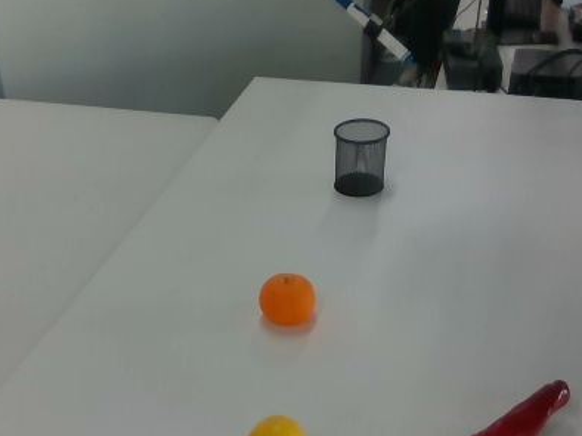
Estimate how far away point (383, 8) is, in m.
1.153
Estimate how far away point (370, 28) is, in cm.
121.8
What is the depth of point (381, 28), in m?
1.214
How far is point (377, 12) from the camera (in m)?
1.179
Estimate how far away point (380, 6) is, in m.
1.156
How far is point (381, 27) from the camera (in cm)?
121.3
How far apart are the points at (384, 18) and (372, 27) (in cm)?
4.2
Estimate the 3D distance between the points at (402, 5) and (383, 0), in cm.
4.3
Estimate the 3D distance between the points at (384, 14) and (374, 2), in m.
0.020
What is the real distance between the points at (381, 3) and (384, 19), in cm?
2.9
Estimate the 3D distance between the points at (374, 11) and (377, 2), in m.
0.027
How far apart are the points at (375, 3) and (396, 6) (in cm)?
3.5
